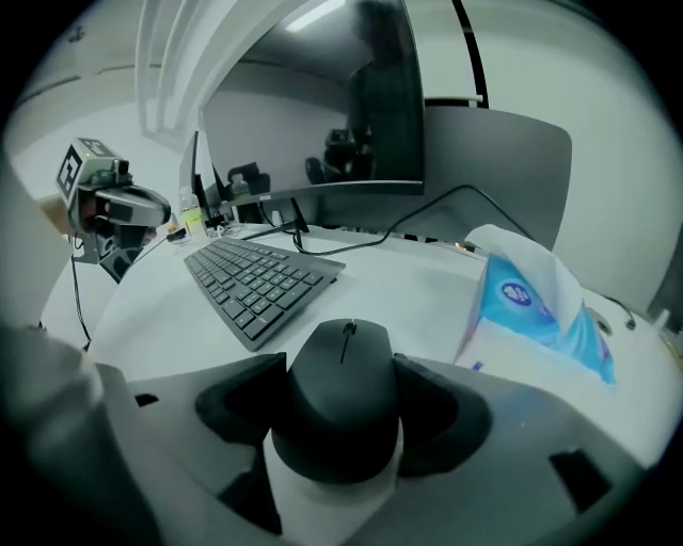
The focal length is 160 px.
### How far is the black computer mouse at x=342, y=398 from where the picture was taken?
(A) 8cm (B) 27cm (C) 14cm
(A)

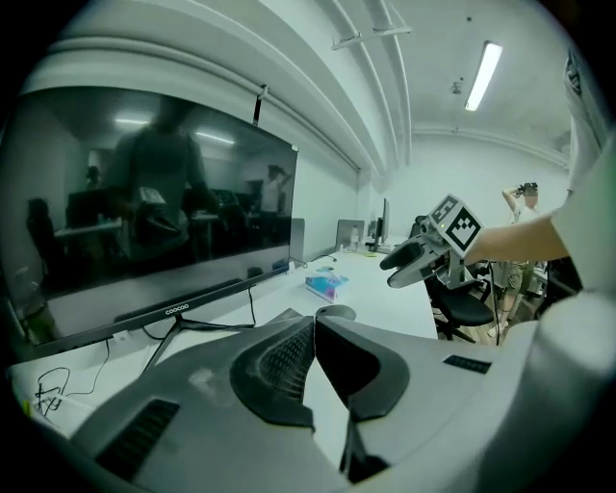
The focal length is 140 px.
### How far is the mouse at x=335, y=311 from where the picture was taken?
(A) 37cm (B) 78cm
(A)

